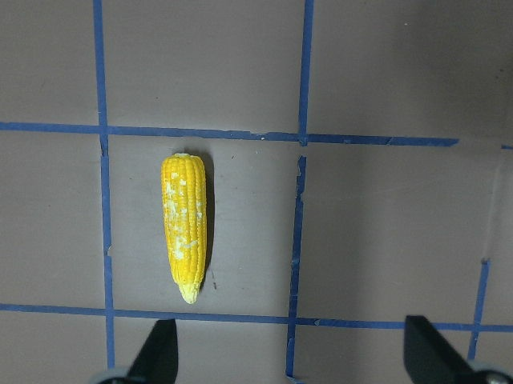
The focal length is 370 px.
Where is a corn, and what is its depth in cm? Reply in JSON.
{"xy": [182, 175], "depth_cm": 40.4}
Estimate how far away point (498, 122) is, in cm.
43.6
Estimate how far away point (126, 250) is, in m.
0.474
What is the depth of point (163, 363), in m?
0.127
